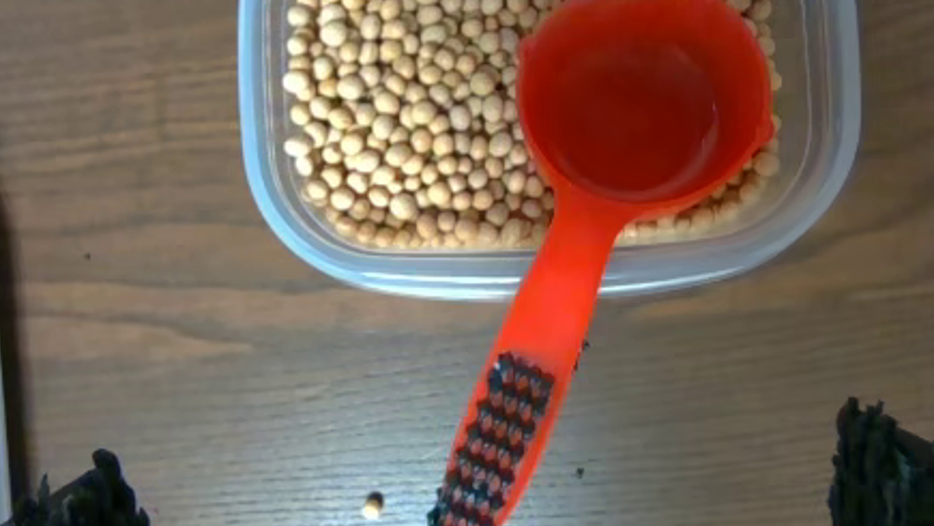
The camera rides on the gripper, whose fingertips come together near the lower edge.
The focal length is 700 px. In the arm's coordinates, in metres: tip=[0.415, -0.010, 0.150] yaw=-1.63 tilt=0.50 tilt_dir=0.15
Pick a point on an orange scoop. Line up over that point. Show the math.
Orange scoop: pixel (643, 89)
Spot straight below the gripper: (497, 410)
Error right in the image ≈ 0.038 m
Error up in the image ≈ 0.084 m
Image right, in the arm's axes = (cos(yaw), sin(yaw)) = (cos(-1.63), sin(-1.63)) = (-0.059, -0.998)
Image up, in the arm's axes = (-sin(yaw), cos(yaw)) = (0.998, -0.059)
Move = error right · image right + error up · image up = 0.038 · (-0.059, -0.998) + 0.084 · (0.998, -0.059) = (0.082, -0.043) m
Target = tip + move = (0.415, -0.010) + (0.082, -0.043) = (0.497, -0.053) m
Length of the move = √(0.082² + (-0.043)²) = 0.093 m
Already lined up (within 0.02 m)? 0.093 ≥ 0.02, so no
